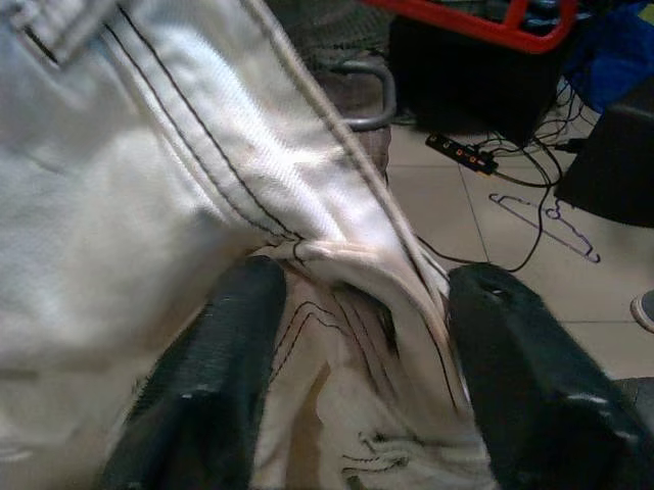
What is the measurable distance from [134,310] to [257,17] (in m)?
0.08

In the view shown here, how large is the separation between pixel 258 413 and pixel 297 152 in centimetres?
5.4

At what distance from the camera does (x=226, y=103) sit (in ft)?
0.30

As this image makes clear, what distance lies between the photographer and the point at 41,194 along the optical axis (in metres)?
0.10

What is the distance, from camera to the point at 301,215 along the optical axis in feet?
0.30

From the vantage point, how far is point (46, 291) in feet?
0.35

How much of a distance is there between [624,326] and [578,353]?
42.38 inches

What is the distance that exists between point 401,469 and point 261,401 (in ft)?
0.21

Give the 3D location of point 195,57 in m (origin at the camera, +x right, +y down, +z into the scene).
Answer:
(-0.030, -0.042, 0.090)

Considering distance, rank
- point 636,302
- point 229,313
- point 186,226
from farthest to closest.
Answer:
point 636,302 → point 186,226 → point 229,313

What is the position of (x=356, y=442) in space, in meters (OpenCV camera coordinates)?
(0.008, 0.059, 0.127)

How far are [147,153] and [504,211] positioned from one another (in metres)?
1.15

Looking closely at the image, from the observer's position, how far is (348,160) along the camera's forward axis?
9.4cm

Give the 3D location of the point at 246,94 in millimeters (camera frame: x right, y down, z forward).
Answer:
(-19, -35, 92)

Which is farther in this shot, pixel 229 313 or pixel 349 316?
pixel 349 316

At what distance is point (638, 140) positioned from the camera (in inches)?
36.64

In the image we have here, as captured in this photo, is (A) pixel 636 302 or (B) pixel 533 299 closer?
(B) pixel 533 299

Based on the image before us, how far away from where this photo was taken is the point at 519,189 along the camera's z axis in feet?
3.86

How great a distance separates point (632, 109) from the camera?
35.57 inches

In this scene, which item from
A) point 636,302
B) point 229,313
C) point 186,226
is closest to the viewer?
point 229,313

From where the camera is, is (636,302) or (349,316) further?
(636,302)

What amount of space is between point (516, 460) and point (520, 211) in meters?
1.17

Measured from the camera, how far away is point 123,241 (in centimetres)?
10.2
